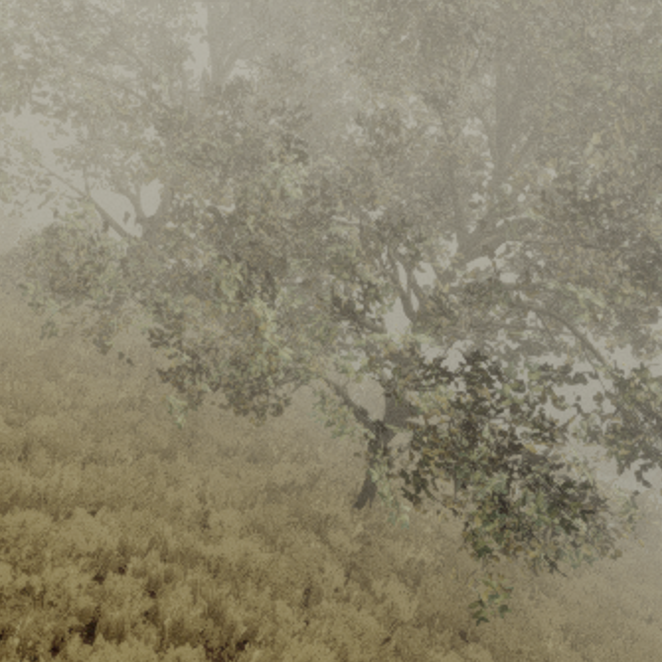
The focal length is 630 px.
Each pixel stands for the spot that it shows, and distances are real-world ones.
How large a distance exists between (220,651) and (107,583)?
1528mm

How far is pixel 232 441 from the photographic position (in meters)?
13.6

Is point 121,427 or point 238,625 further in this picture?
point 121,427

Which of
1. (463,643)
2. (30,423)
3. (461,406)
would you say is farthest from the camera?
(463,643)

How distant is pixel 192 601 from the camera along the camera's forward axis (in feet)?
25.6

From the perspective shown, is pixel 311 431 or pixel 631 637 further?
pixel 311 431

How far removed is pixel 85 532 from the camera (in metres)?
7.57

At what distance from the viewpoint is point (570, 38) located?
29.8ft

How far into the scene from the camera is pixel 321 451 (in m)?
15.3

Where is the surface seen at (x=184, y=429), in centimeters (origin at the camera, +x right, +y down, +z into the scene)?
(-302, 190, 1316)

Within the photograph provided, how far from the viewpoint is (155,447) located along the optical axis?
444 inches

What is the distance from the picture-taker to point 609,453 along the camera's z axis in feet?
34.1

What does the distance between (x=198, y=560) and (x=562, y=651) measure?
5.37m

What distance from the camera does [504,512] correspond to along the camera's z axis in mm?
8520

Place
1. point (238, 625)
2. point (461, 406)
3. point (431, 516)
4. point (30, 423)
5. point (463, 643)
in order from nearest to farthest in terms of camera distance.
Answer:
point (238, 625) < point (461, 406) < point (30, 423) < point (463, 643) < point (431, 516)

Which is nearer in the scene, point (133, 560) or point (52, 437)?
point (133, 560)

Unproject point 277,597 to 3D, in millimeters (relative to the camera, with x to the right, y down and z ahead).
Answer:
(-733, 3202, 8610)

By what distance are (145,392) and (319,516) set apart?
411cm

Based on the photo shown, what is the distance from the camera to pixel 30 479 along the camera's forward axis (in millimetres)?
7799

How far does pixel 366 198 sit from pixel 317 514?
5.37m

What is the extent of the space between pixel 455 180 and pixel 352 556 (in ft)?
22.1

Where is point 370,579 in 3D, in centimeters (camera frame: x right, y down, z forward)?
(50, 359, 1054)

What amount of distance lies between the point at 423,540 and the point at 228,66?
11.2 metres
